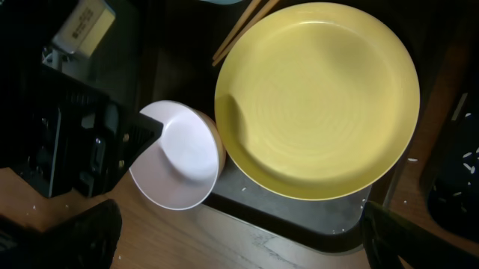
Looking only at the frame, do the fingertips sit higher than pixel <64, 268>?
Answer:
Yes.
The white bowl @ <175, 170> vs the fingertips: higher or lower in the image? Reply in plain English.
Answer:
The white bowl @ <175, 170> is higher in the image.
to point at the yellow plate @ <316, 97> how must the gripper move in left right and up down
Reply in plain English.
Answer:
Move 79 mm to the right and 3 mm up to align with the yellow plate @ <316, 97>.
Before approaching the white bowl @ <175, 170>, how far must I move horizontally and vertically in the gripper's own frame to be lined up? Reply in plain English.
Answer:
Aligning the claw with the white bowl @ <175, 170> in the gripper's own frame takes 81 mm to the left and 102 mm down.
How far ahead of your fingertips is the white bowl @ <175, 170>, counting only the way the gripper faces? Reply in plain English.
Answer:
Approximately 191 mm.
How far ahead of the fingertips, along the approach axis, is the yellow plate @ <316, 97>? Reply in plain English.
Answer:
About 164 mm along the axis.
